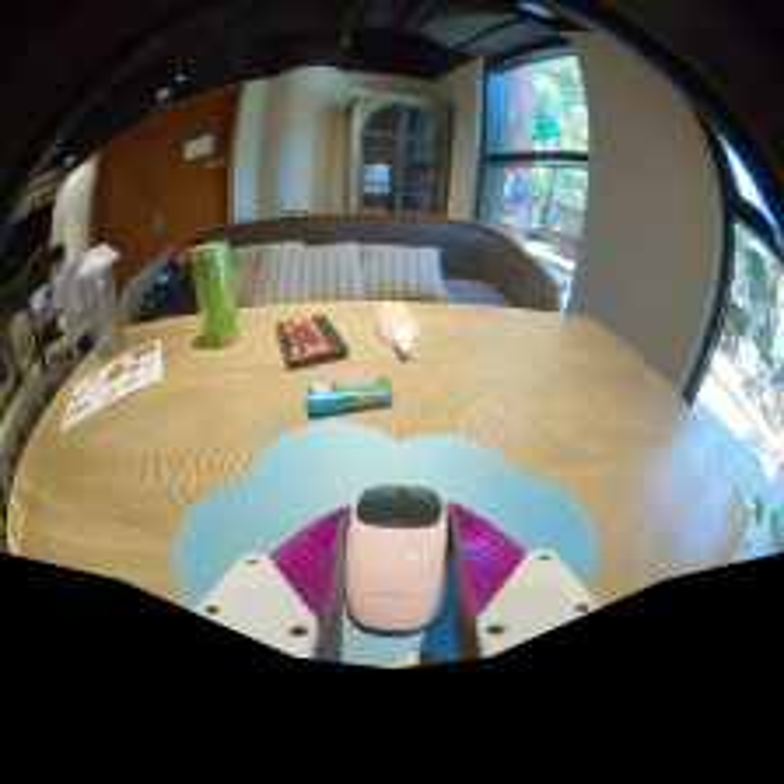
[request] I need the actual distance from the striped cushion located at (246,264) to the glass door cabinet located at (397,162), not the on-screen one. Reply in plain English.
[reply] The straight-line distance between the striped cushion located at (246,264) and the glass door cabinet located at (397,162) is 1641 mm.
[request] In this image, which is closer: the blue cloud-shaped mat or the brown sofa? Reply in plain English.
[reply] Looking at the blue cloud-shaped mat and the brown sofa, what sits nearer the lens is the blue cloud-shaped mat.
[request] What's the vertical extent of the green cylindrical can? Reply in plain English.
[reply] As it sits, the green cylindrical can is 143 mm tall.
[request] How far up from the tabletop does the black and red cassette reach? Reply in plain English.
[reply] In this pose, the height of the black and red cassette is 17 mm.
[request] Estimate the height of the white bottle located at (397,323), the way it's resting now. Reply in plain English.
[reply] In this pose, the height of the white bottle located at (397,323) is 25 mm.
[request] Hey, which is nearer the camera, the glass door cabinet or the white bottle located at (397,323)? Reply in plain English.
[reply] Weighing the glass door cabinet against the white bottle located at (397,323) for camera distance, the nearer is the white bottle.
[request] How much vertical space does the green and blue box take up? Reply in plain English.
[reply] In this pose, the height of the green and blue box is 22 mm.
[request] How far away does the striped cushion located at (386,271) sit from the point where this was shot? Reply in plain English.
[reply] The scene depth at the striped cushion located at (386,271) is 1145 mm.
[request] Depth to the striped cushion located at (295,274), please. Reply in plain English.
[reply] Measured from the camera, the striped cushion located at (295,274) is 1076 mm away.
